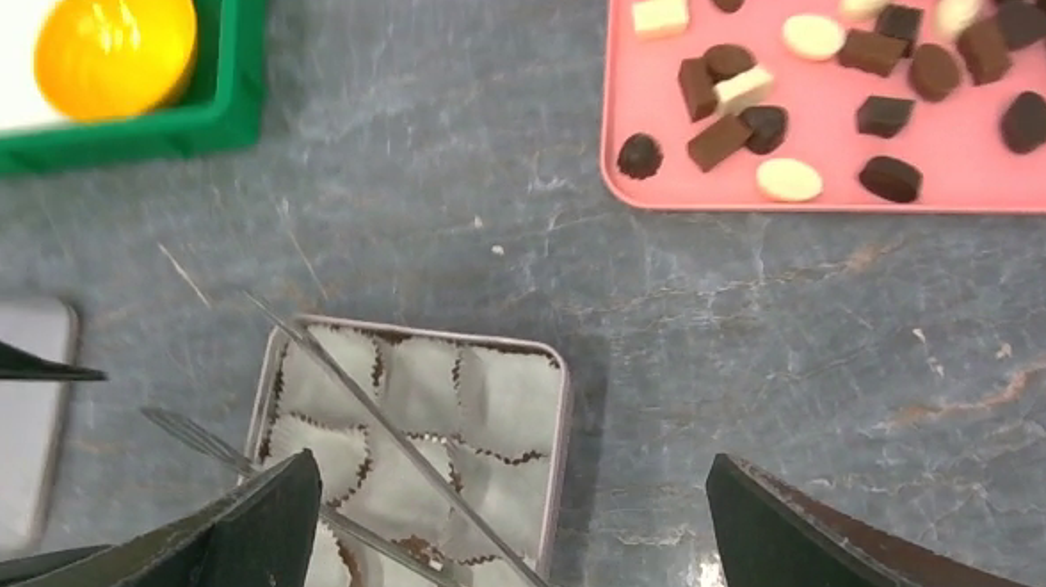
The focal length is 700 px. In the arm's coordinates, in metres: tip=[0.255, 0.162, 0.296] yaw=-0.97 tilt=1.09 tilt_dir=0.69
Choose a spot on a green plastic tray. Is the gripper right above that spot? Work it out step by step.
Green plastic tray: pixel (217, 112)
Going straight down, the gripper lands at: (595, 504)
Offset right in the image ≈ -0.232 m
Offset up in the image ≈ 0.249 m
Image right, in the arm's axes = (cos(yaw), sin(yaw)) = (cos(-0.97), sin(-0.97)) = (0.565, -0.825)
Image up, in the arm's axes = (-sin(yaw), cos(yaw)) = (0.825, 0.565)
Move = offset right × image right + offset up × image up = -0.232 × (0.565, -0.825) + 0.249 × (0.825, 0.565) = (0.074, 0.332) m
Goal = tip + move = (0.255, 0.162) + (0.074, 0.332) = (0.329, 0.494) m
Length of the move = √(0.074² + 0.332²) = 0.340 m
Lined up (within 0.02 m)? 0.340 ≥ 0.02, so no
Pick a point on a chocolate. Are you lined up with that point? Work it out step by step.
Chocolate: pixel (1029, 118)
Going straight down, the gripper lands at: (595, 504)
Offset right in the image ≈ 0.269 m
Offset up in the image ≈ 0.224 m
Image right, in the arm's axes = (cos(yaw), sin(yaw)) = (cos(-0.97), sin(-0.97)) = (0.565, -0.825)
Image up, in the arm's axes = (-sin(yaw), cos(yaw)) = (0.825, 0.565)
Move = offset right × image right + offset up × image up = 0.269 × (0.565, -0.825) + 0.224 × (0.825, 0.565) = (0.337, -0.095) m
Goal = tip + move = (0.255, 0.162) + (0.337, -0.095) = (0.592, 0.067) m
Length of the move = √(0.337² + (-0.095)²) = 0.350 m
Lined up (within 0.02 m)? 0.350 ≥ 0.02, so no
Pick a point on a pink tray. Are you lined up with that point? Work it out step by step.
Pink tray: pixel (949, 139)
Going straight down, the gripper lands at: (595, 504)
Offset right in the image ≈ 0.228 m
Offset up in the image ≈ 0.222 m
Image right, in the arm's axes = (cos(yaw), sin(yaw)) = (cos(-0.97), sin(-0.97)) = (0.565, -0.825)
Image up, in the arm's axes = (-sin(yaw), cos(yaw)) = (0.825, 0.565)
Move = offset right × image right + offset up × image up = 0.228 × (0.565, -0.825) + 0.222 × (0.825, 0.565) = (0.312, -0.063) m
Goal = tip + move = (0.255, 0.162) + (0.312, -0.063) = (0.567, 0.099) m
Length of the move = √(0.312² + (-0.063)²) = 0.318 m
Lined up (within 0.02 m)? 0.318 ≥ 0.02, so no
